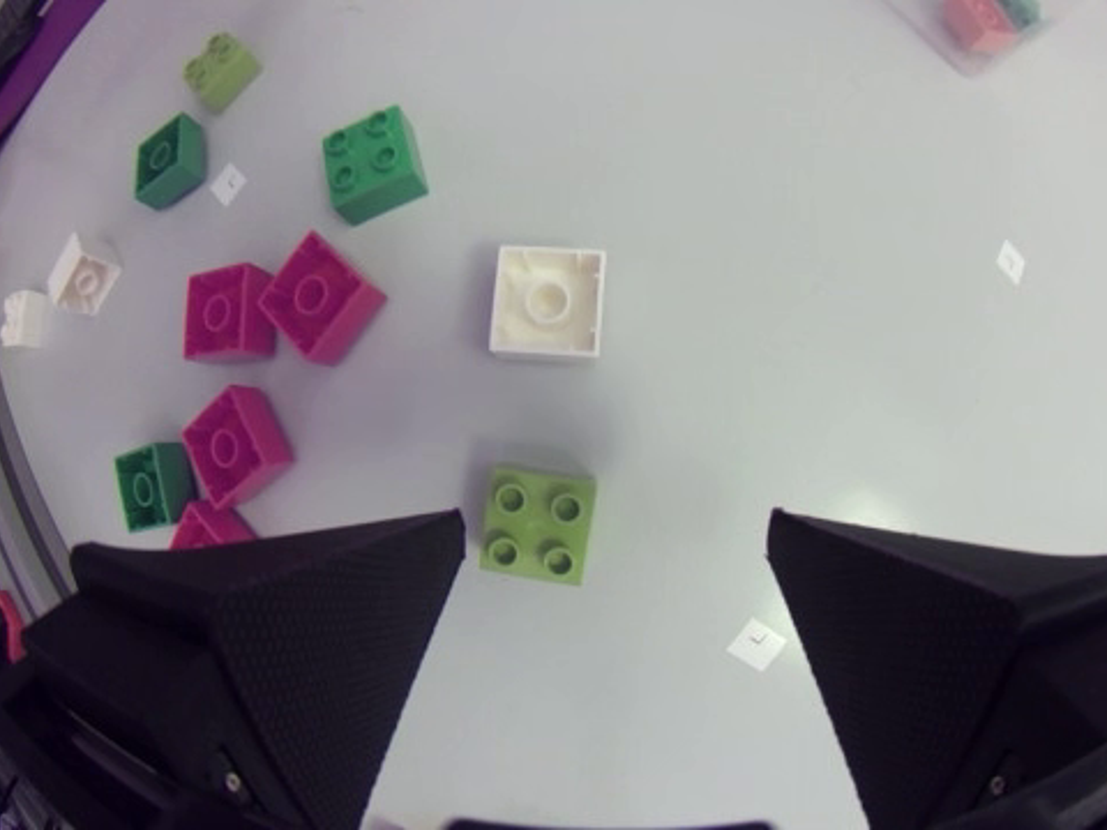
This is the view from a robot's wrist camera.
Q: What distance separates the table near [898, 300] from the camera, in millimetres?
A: About 179mm.
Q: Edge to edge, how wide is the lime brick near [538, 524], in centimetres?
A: About 3.0cm.
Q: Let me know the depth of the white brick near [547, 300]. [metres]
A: About 0.151m.
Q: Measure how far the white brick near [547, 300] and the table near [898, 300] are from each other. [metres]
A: About 0.130m.
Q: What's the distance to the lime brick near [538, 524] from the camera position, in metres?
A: About 0.148m.
